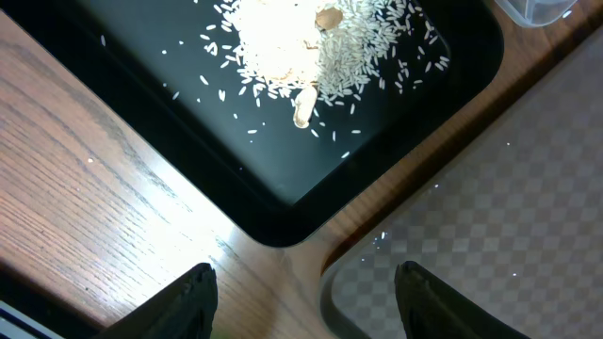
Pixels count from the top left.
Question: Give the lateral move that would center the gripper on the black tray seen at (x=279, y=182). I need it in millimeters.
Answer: left by 17 mm

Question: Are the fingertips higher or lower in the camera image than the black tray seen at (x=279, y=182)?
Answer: lower

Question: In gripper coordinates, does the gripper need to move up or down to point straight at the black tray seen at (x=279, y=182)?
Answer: down

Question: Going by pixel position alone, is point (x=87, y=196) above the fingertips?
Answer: yes

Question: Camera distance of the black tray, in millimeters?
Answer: 224 mm

